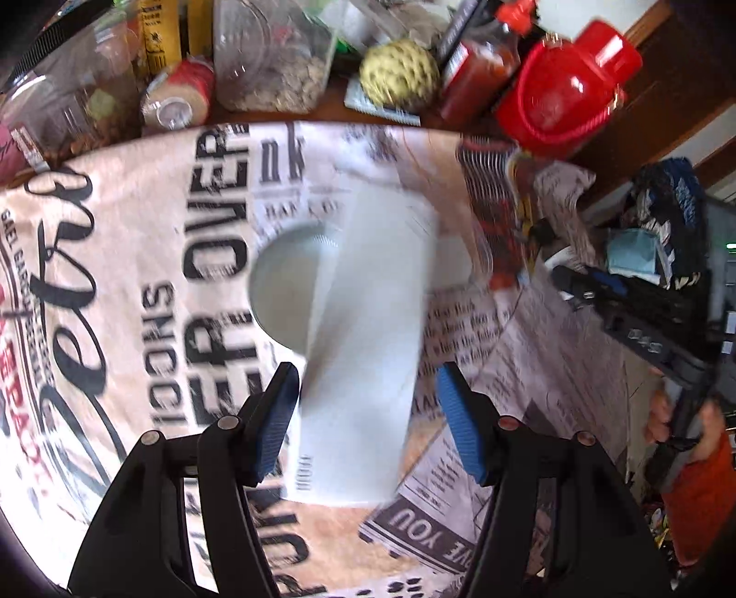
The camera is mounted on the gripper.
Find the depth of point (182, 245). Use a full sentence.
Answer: The distance from the camera to point (182, 245) comes out to 0.138m.
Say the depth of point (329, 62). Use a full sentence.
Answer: The distance from the camera to point (329, 62) is 0.163m.
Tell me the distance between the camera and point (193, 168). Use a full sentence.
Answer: The distance from the camera to point (193, 168) is 0.151m.
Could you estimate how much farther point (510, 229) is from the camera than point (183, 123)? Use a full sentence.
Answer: Depth-wise, point (510, 229) exceeds point (183, 123) by 0.074m.
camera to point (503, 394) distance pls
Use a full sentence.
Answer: The camera is separated from point (503, 394) by 0.169m.
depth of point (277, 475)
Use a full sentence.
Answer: Measured from the camera, point (277, 475) is 0.120m away.
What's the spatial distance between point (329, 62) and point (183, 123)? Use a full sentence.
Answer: The direct distance between point (329, 62) and point (183, 123) works out to 0.119m.
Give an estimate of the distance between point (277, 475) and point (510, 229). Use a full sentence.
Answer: Taking depth into account, point (277, 475) and point (510, 229) are 0.245m apart.
